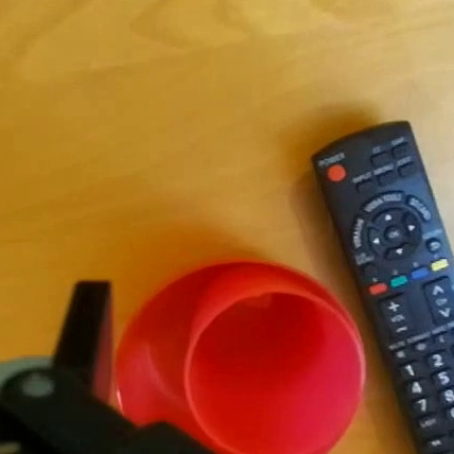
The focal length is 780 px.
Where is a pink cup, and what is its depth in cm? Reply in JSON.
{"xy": [278, 376], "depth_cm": 36.7}
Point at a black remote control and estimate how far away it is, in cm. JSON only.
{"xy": [412, 300], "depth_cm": 38.6}
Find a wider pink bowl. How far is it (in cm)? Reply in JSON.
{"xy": [151, 366], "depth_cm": 36.5}
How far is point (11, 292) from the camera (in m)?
0.408
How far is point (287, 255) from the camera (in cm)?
40.6
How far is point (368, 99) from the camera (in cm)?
38.9
